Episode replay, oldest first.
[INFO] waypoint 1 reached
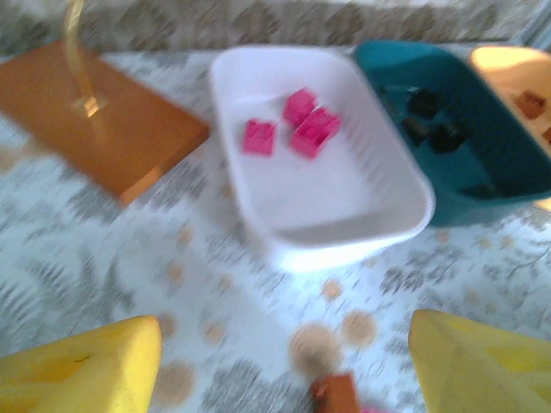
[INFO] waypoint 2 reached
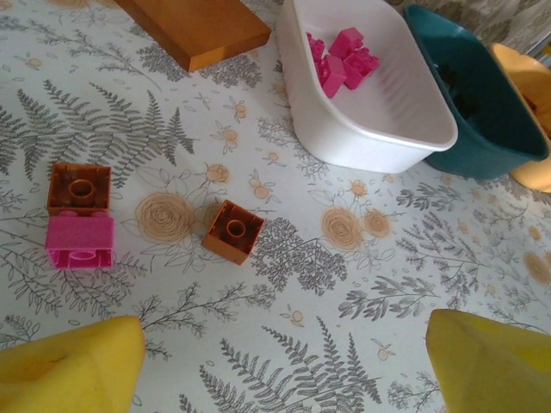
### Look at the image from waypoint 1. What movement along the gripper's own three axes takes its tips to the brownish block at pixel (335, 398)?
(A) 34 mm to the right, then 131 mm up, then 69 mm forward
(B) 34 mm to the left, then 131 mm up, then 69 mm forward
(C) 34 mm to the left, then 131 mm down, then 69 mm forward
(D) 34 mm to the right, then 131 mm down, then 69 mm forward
(D) 34 mm to the right, then 131 mm down, then 69 mm forward

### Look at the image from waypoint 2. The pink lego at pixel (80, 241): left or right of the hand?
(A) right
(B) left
(B) left

